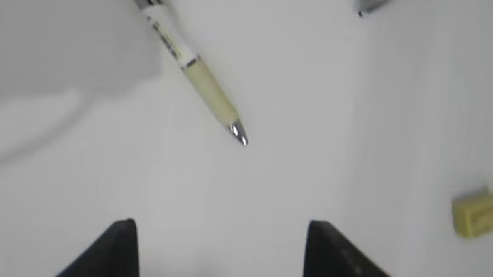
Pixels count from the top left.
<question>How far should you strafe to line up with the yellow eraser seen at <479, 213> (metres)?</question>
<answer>0.168 m to the right</answer>
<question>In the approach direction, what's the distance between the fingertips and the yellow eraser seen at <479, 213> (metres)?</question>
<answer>0.158 m</answer>
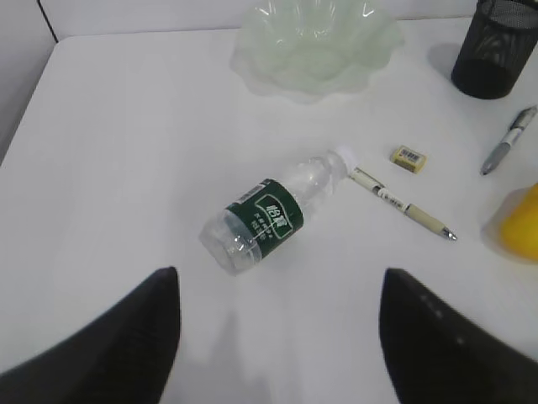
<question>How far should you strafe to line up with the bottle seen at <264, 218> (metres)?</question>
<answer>0.009 m to the left</answer>
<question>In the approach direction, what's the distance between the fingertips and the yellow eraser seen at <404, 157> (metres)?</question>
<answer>0.349 m</answer>
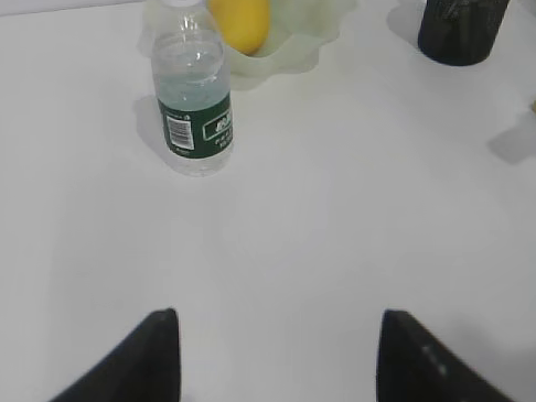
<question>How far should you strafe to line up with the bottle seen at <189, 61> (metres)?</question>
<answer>0.061 m to the left</answer>
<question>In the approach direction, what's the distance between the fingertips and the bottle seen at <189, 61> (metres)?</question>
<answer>0.306 m</answer>
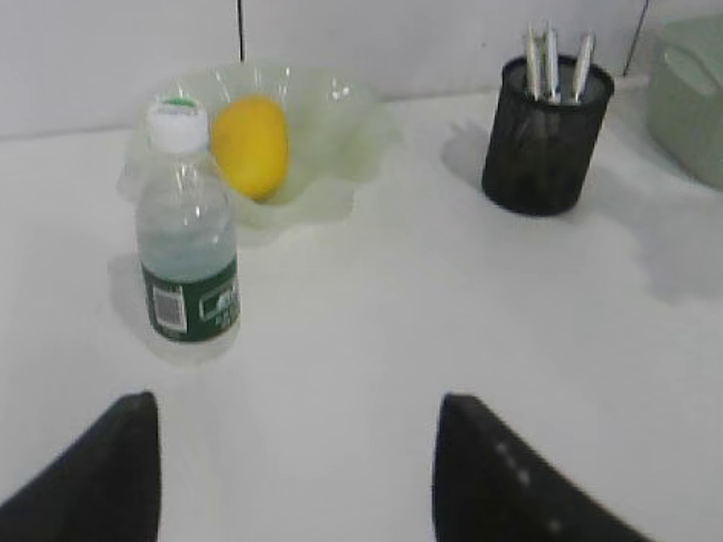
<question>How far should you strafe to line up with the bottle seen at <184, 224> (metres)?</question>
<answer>0.058 m to the left</answer>
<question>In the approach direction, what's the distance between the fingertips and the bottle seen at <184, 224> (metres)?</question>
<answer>0.301 m</answer>
